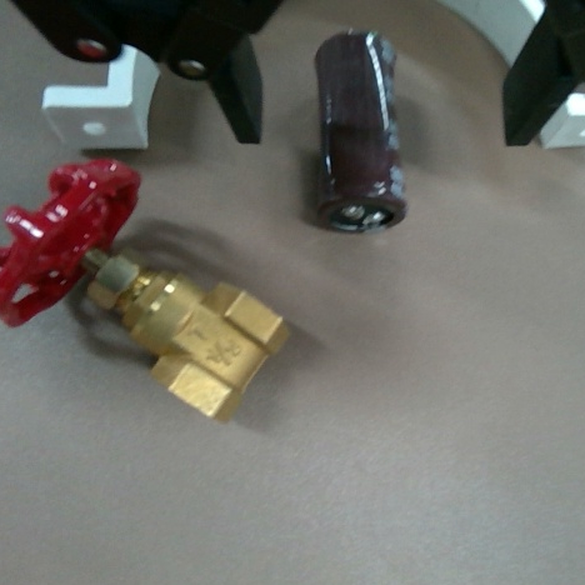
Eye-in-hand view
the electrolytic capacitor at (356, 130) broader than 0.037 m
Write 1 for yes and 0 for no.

0

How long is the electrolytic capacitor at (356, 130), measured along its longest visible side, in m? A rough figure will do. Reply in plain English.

In the real world, the longest dimension of the electrolytic capacitor at (356, 130) is about 0.07 m.

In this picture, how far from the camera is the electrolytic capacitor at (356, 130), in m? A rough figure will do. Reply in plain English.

The estimated depth of the electrolytic capacitor at (356, 130) from the camera is 0.15 m.

